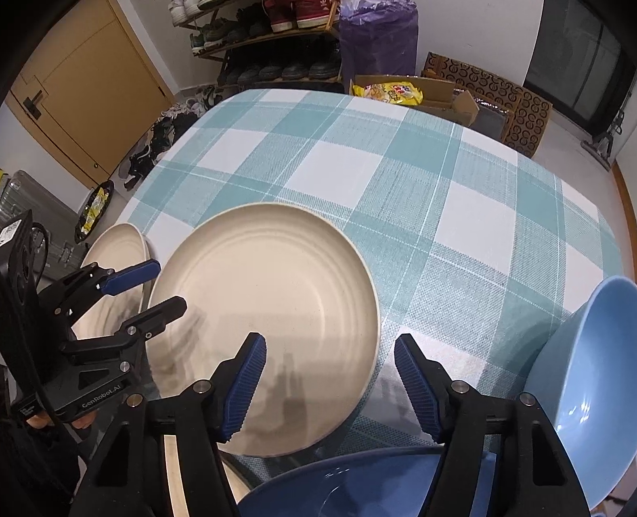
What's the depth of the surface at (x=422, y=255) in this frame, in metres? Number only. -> 0.189
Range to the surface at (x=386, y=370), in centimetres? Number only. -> 16.0
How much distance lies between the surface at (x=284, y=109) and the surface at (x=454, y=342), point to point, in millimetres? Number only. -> 345
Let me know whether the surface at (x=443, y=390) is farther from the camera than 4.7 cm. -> yes
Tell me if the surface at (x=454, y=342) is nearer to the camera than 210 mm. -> yes
